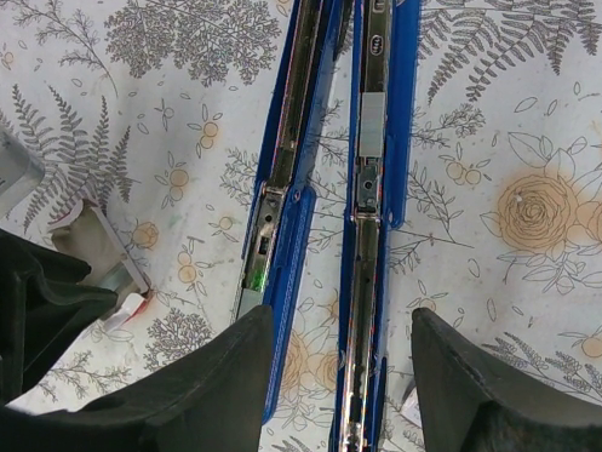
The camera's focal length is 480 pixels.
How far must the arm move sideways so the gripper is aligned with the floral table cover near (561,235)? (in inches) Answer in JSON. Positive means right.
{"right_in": 4.6}
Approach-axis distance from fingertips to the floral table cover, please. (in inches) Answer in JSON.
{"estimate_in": 3.5}
